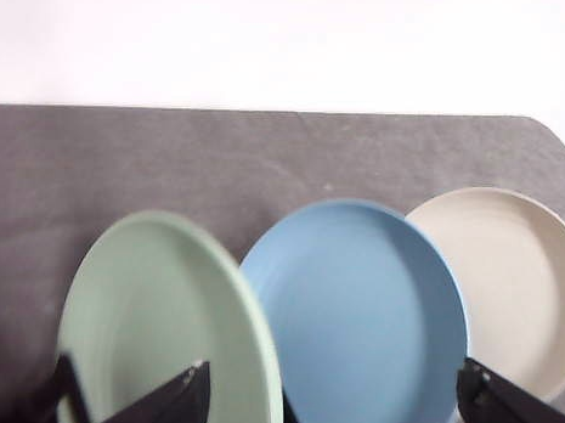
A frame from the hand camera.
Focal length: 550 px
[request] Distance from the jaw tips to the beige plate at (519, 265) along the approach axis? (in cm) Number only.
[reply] 35.5
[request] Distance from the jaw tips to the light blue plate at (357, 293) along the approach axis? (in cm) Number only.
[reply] 26.2
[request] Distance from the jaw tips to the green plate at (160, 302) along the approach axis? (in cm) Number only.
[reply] 19.2
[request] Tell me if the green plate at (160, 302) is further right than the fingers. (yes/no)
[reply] No.
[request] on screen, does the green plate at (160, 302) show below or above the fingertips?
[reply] Above.
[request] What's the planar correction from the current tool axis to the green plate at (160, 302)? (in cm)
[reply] 10.6 left, then 6.6 down
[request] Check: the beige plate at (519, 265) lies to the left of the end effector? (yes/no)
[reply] No.
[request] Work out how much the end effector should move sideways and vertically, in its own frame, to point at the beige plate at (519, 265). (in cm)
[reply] 16.6 right, then 10.2 down
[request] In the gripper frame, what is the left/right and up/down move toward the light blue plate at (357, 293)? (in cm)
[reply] 1.6 right, then 9.0 down
